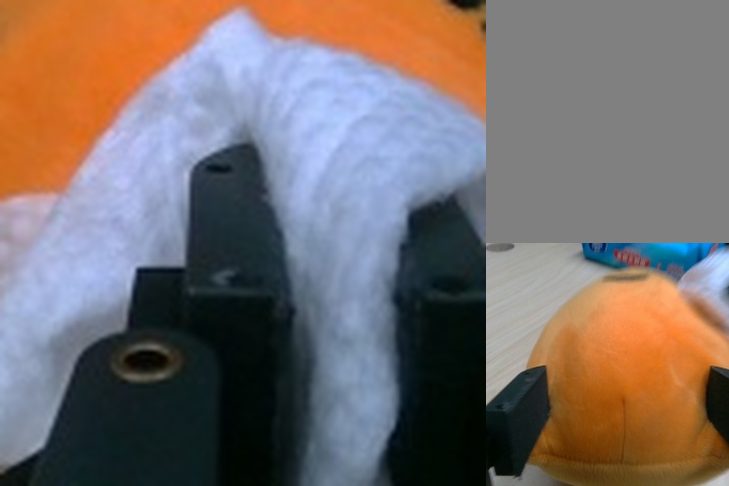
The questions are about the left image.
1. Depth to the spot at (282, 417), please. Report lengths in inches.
roughly 3.2 inches
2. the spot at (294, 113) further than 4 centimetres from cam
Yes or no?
yes
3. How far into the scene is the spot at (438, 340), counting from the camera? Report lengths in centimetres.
roughly 7.4 centimetres
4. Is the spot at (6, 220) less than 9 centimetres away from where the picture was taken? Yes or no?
no
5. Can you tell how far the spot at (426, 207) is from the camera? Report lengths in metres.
roughly 0.088 metres
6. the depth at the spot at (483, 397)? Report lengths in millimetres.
roughly 76 millimetres
